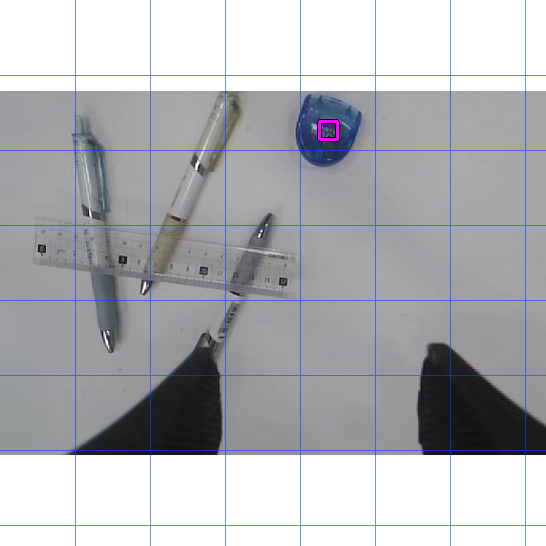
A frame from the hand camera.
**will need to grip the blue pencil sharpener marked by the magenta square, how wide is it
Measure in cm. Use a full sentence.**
The width across the blue pencil sharpener marked by the magenta square works out to 3.6 cm.

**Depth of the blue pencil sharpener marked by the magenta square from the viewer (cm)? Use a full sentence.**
The blue pencil sharpener marked by the magenta square is at a depth of 29.0 cm.

